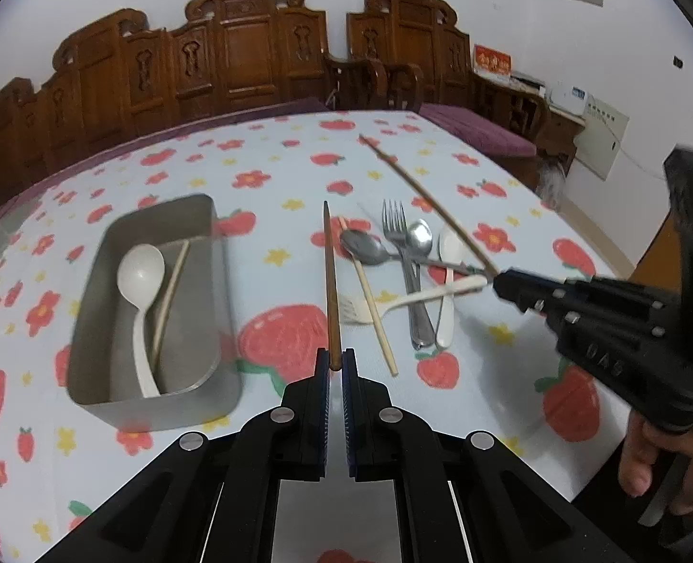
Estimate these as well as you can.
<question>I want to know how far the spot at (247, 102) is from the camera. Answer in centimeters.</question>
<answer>Maybe 103.4 centimeters.</answer>
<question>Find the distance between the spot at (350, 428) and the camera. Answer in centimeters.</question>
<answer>The depth is 7.8 centimeters.</answer>
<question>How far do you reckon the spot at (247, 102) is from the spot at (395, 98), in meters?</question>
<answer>0.629 meters</answer>
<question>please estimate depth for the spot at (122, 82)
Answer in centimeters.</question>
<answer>Somewhere near 76.1 centimeters.</answer>
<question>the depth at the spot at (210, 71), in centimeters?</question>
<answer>It's 90.6 centimeters away.</answer>
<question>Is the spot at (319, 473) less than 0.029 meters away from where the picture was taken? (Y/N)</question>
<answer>N.</answer>
